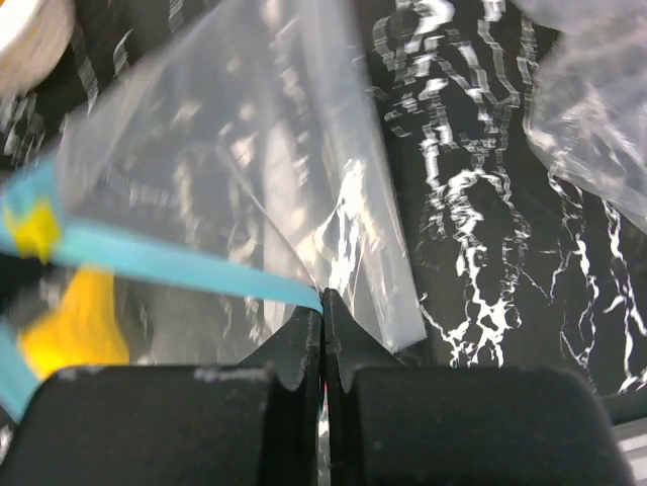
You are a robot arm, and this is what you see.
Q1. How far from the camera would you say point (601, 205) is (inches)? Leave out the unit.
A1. 13.4

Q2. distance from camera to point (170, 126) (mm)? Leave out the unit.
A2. 280

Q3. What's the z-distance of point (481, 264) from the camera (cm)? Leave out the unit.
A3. 32.4

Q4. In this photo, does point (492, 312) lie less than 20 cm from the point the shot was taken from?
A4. No.

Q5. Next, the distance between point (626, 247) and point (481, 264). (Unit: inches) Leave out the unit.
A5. 5.5

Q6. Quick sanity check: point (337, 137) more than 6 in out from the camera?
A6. Yes.

